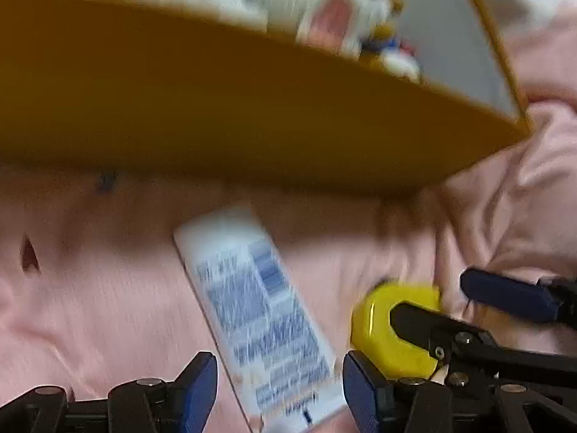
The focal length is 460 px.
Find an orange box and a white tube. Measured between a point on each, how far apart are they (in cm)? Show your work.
Orange box: at (182, 99), depth ≈ 16.4 cm
White tube: at (263, 329), depth ≈ 21.4 cm
Gap in the image plane ≈ 9.7 cm
Depth gap = 21.4 - 16.4 = 5.0 cm
Straight-line distance = sqrt(gap in the image plane^2 + depth gap^2) = sqrt(9.7^2 + 5.0^2) = 10.9 cm
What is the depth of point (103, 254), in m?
0.20
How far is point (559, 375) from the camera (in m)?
0.13
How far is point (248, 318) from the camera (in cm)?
21.2
